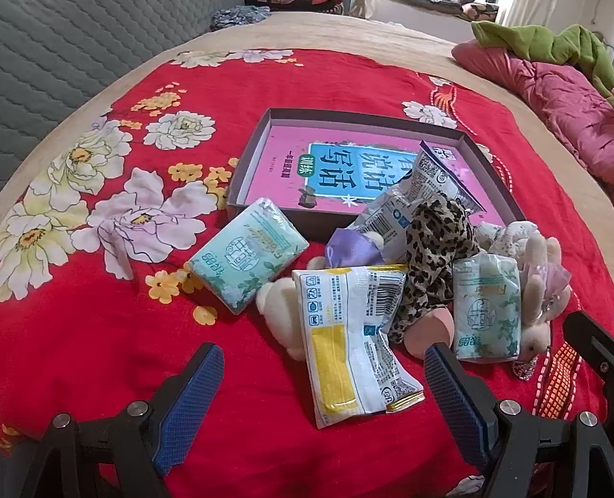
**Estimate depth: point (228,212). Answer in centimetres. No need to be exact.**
I'd estimate 25 centimetres.

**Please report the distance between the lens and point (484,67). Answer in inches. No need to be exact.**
The depth is 31 inches.

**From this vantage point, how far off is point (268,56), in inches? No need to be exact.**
About 23 inches.

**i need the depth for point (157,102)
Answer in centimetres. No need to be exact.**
About 43 centimetres.

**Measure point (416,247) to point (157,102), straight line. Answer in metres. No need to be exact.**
My estimate is 0.48 metres.

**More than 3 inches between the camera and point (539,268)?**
Yes

